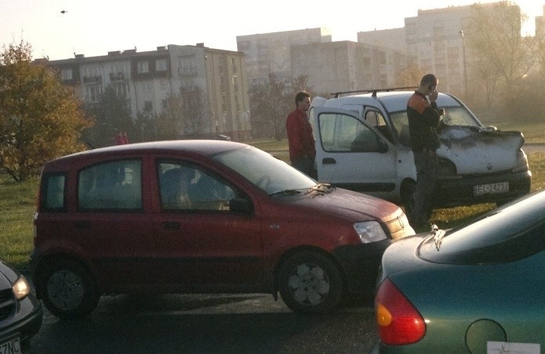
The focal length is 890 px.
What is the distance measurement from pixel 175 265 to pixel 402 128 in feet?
21.6

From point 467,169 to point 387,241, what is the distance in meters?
5.63

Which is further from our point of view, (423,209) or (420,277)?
(423,209)

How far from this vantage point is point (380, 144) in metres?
13.7

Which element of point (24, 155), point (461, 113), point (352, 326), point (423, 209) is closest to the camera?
point (352, 326)

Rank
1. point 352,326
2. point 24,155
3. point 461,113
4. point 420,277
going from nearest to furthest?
point 420,277
point 352,326
point 461,113
point 24,155

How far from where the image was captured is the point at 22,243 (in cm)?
1544

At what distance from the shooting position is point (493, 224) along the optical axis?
4597 mm

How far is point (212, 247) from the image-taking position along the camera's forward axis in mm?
8455

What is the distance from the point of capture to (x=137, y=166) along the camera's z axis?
29.0 feet

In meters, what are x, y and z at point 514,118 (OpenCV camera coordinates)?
(17.39, -4.18, 63.94)

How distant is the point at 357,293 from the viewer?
8270 millimetres

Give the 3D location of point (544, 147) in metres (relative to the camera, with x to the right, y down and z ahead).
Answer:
(9.73, -1.04, 31.86)

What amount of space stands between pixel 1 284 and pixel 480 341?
13.1ft

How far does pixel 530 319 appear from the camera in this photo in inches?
146

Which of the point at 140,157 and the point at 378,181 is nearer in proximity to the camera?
the point at 140,157

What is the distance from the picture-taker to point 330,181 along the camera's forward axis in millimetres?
14012

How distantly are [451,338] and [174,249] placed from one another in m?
5.02

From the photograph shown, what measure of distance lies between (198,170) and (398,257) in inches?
171

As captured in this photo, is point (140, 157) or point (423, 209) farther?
point (423, 209)

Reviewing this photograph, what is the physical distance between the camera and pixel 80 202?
9.03 m

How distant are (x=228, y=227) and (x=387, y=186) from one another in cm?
579

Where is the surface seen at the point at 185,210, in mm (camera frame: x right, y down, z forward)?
(-838, 319, 8589)
